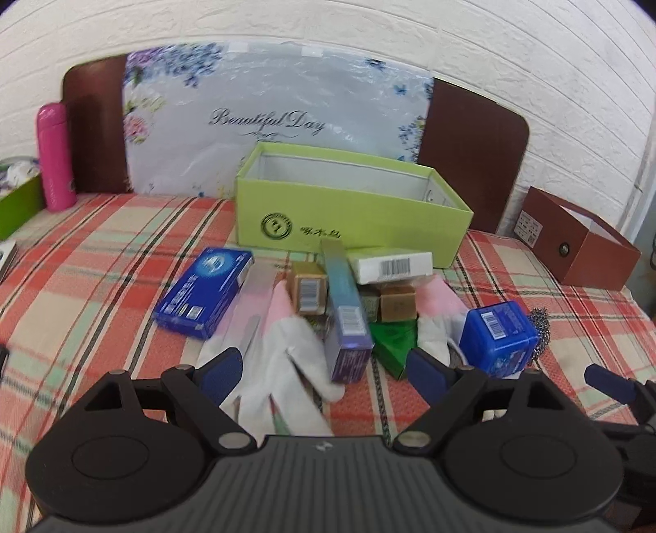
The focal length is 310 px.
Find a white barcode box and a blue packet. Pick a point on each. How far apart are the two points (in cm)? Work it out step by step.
White barcode box: at (372, 265), depth ≈ 24.2 cm
Blue packet: at (192, 310), depth ≈ 24.1 cm
Difference in the image plane ≈ 15.4 cm
Depth difference = 24.2 - 24.1 = 0.1 cm
Distance = √(difference in the image plane² + depth difference²) = √(15.4² + 0.1²) = 15.4 cm
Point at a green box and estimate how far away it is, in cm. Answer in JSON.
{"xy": [299, 195], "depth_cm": 31.6}
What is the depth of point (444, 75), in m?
0.386
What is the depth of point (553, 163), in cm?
47.0
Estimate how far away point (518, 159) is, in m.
0.446
